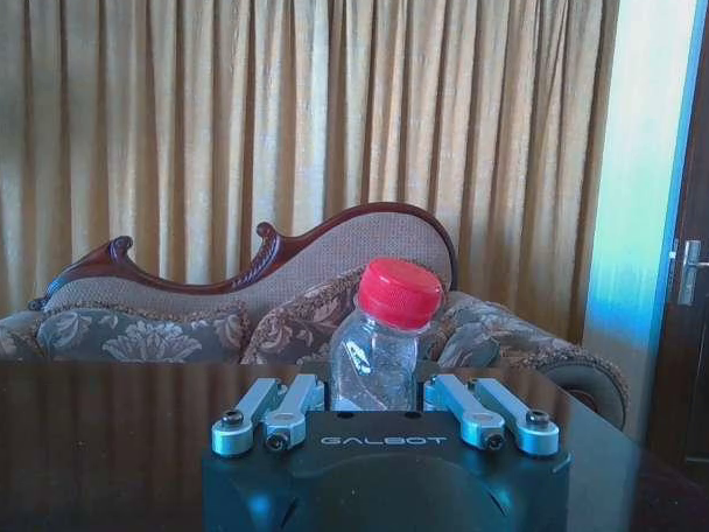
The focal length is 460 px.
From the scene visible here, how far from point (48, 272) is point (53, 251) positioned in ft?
0.369

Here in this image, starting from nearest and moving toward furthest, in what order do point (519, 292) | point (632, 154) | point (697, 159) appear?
point (697, 159), point (632, 154), point (519, 292)

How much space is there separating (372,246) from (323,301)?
0.337m

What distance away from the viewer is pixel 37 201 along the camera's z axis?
2.210m

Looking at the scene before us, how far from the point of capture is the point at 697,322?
168.2 centimetres

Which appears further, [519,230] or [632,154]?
[519,230]

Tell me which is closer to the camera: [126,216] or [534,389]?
[534,389]

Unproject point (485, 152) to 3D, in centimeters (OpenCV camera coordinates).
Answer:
(71.0, -61.7, 247.9)

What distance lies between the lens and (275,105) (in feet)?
7.445

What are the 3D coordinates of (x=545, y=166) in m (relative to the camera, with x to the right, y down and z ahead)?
(1.058, -0.554, 2.541)

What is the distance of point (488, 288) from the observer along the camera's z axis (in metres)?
2.571

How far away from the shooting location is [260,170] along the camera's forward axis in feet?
7.567

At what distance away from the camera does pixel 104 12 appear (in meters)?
2.128

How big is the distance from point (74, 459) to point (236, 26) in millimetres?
2269

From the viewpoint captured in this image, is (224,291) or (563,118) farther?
(563,118)

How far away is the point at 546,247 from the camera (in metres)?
2.602

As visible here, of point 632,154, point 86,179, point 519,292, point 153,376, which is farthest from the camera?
point 519,292

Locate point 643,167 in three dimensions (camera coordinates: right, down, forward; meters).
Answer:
(1.179, -0.403, 1.870)

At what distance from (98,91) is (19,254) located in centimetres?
90.9

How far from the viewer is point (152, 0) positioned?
2150 mm

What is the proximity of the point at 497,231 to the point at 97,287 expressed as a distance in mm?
1987

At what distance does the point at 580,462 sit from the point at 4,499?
542 millimetres

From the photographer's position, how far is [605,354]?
80.10 inches
